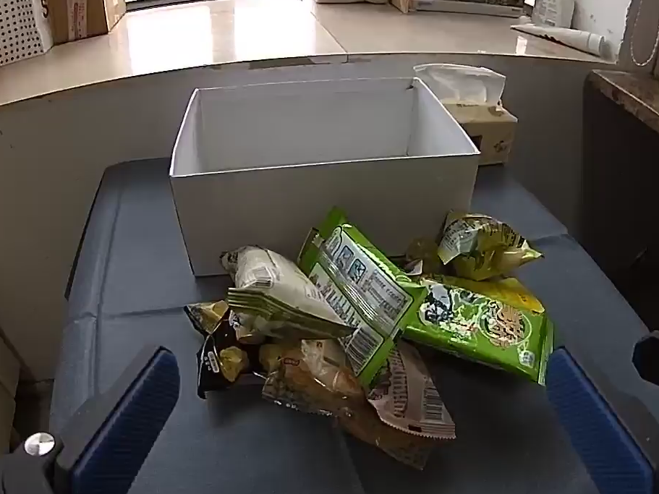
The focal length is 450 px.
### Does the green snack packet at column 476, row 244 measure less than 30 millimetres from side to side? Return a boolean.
false

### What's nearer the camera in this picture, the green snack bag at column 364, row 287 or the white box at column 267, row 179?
The nearer one is the green snack bag.

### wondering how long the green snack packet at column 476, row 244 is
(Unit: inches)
Roughly 3.3 inches.

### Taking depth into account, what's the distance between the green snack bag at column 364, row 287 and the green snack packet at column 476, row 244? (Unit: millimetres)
~130 millimetres

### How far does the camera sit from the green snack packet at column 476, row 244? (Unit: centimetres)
I'd say 39.4 centimetres.

